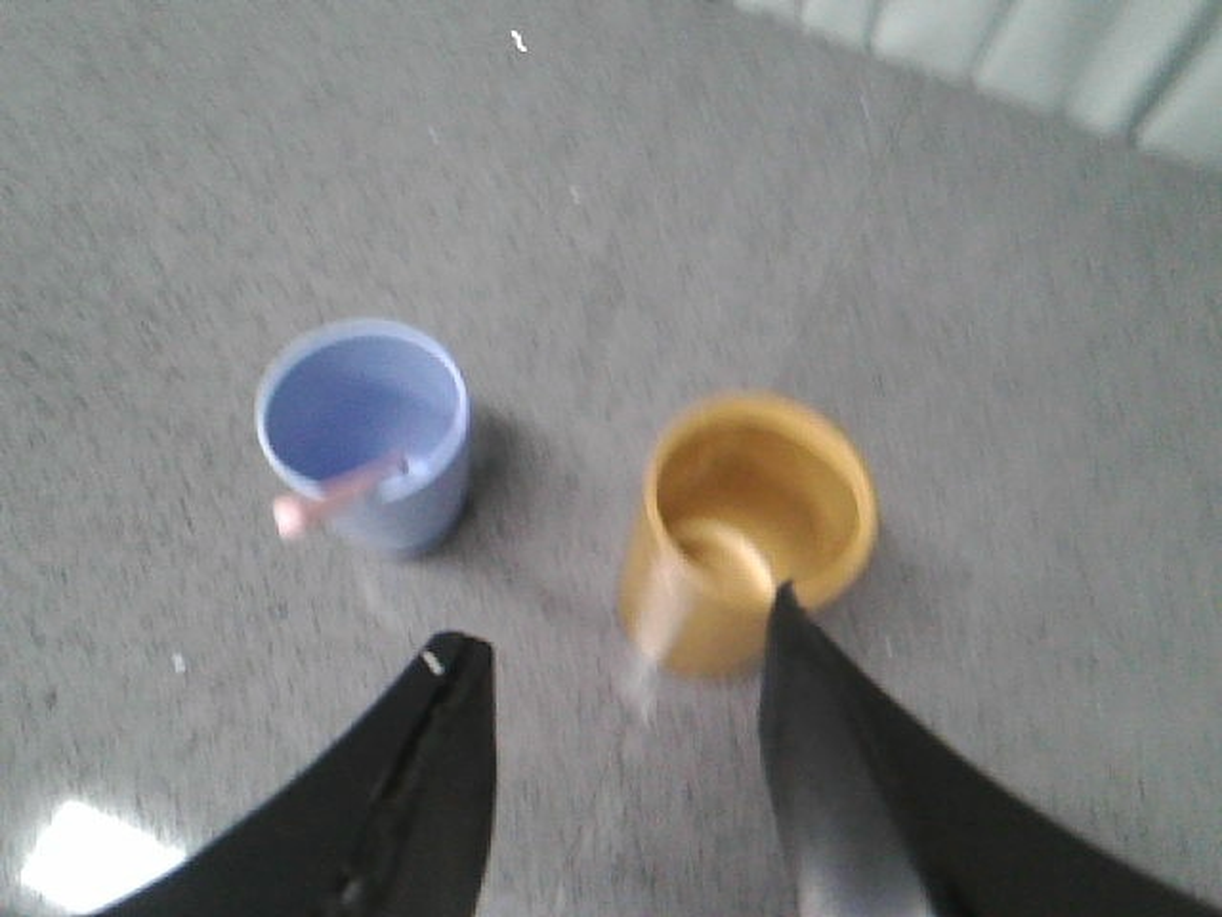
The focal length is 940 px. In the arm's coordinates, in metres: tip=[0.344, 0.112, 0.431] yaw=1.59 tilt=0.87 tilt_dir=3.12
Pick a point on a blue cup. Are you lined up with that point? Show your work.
Blue cup: pixel (363, 390)
Spot straight below the gripper: (589, 890)
Error right in the picture ≈ -0.098 m
Error up in the picture ≈ 0.189 m
Picture right, in the arm's axes = (cos(yaw), sin(yaw)) = (cos(1.59), sin(1.59)) = (-0.019, 1.000)
Picture up, in the arm's axes = (-sin(yaw), cos(yaw)) = (-1.000, -0.019)
Move = error right × picture right + error up × picture up = -0.098 × (-0.019, 1.000) + 0.189 × (-1.000, -0.019) = (-0.187, -0.102) m
New position = tip + move = (0.344, 0.112) + (-0.187, -0.102) = (0.157, 0.010) m
Length of the move = √((-0.187)² + (-0.102)²) = 0.213 m
Lined up (within 0.02 m)? 0.213 ≥ 0.02, so no
